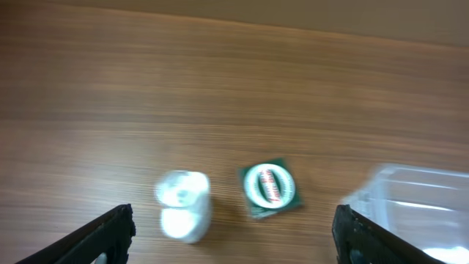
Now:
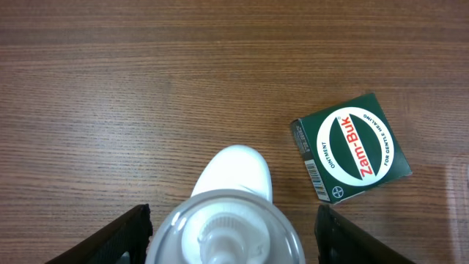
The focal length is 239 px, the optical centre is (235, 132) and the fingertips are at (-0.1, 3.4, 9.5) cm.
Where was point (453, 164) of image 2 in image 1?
[335, 202]
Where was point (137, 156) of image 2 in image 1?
[140, 186]
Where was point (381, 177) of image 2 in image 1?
[285, 204]
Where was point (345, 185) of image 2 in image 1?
[262, 207]
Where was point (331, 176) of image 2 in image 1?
[254, 201]
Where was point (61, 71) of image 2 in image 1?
[107, 137]
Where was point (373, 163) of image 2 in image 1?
[282, 196]
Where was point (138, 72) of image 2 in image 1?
[152, 140]
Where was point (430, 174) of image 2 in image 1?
[321, 207]
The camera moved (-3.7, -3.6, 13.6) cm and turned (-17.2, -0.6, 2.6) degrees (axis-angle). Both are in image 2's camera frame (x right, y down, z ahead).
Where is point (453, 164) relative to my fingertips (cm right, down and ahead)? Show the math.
Same point in image 1: (335, 202)
Lens distortion: small
Corrected for the turn = (335, 202) rotated by (17.2, 0.6, -2.6) degrees = (336, 124)
Parallax in x = 336 − 453 = -117 px
Pixels from centre = 336 − 235 = 101 px
Depth = (focal length × move right − pixels from centre × move ahead) ÷ parallax = (239 × (-3.7) − 101 × 13.6) ÷ (-117) = (-884.3 − 1373.6) ÷ (-117) = -2257.9 ÷ (-117) = 19.3 cm
Right of the camera ≈ 17.9 cm
Down from the camera ≈ 2.6 cm
From the fingertips = (right, down, depth) − fingertips = (17.9, 2.6, 19.3) − (-0.1, 3.4, 9.5) = (18.0, -0.8, 9.8) cm
Would closing now pinch that exact spot? no
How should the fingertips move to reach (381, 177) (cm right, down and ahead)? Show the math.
Same point in image 1: (285, 204)
Lens distortion: small
Corrected for the turn = (285, 204) rotated by (17.2, 0.6, -2.6) degrees = (287, 128)
Parallax in x = 287 − 381 = -94 px
Pixels from centre = 287 − 235 = 52 px
Depth = (focal length × move right − pixels from centre × move ahead) ÷ parallax = (239 × (-3.7) − 52 × 13.6) ÷ (-94) = (-884.3 − 707.2) ÷ (-94) = -1591.5 ÷ (-94) = 16.9 cm
Right of the camera ≈ 10.5 cm
Down from the camera ≈ 3.2 cm
From the fingertips = (right, down, depth) − fingertips = (10.5, 3.2, 16.9) − (-0.1, 3.4, 9.5) = (10.6, -0.2, 7.4) cm
Would closing now pinch that exact spot? no
